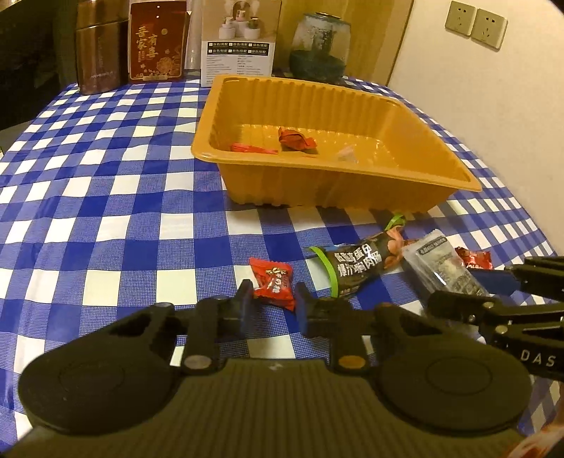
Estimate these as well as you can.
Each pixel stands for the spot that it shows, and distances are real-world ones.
dist the spot at pixel <135, 309> to the spot at pixel <244, 250> = 9.0 cm
closer to viewer the spot at pixel <135, 309> vs the spot at pixel <270, 143> = The spot at pixel <135, 309>
the spot at pixel <83, 112> depth (from camera) = 31.7 cm
